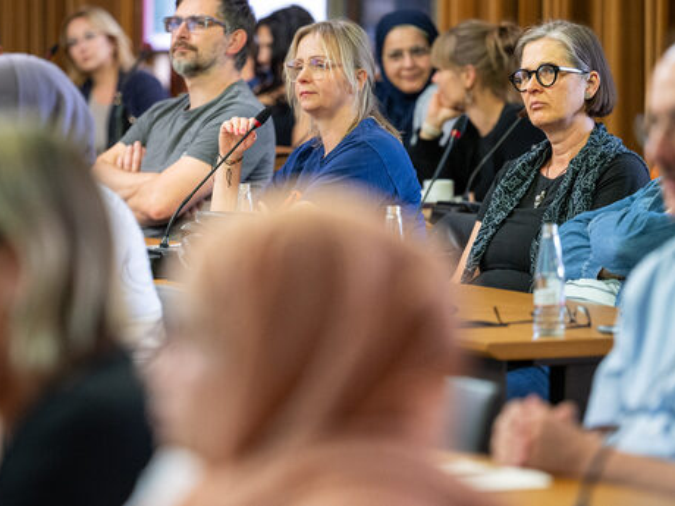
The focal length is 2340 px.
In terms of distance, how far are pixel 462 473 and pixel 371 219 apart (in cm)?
129

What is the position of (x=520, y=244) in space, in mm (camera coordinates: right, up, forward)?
(564, 27, 7250)

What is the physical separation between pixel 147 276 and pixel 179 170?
11.8 feet

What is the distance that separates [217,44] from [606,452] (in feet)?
21.0

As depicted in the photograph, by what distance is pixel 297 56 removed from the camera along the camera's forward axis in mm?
8242

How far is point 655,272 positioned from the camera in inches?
136

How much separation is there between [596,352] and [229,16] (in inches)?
189

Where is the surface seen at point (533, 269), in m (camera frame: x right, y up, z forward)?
(0.59, -0.05, 7.07)

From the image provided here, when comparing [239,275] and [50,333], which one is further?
[50,333]

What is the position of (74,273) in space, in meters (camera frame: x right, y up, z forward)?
(-0.28, -0.02, 2.45)

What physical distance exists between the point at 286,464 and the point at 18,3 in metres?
14.9

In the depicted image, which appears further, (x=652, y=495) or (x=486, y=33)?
(x=486, y=33)

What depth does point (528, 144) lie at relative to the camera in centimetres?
1005

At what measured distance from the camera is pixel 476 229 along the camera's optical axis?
782 cm

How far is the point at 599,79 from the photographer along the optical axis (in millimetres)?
7464

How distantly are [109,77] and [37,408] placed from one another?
11363mm

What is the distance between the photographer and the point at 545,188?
24.2 feet

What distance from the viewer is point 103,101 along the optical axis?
13566 mm

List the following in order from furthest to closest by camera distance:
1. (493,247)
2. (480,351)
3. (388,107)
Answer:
(388,107) → (493,247) → (480,351)

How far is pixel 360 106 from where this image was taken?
8.02 metres

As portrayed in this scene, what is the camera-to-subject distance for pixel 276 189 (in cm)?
820

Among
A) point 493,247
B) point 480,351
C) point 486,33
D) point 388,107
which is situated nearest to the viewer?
point 480,351

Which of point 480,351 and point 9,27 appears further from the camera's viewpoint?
point 9,27
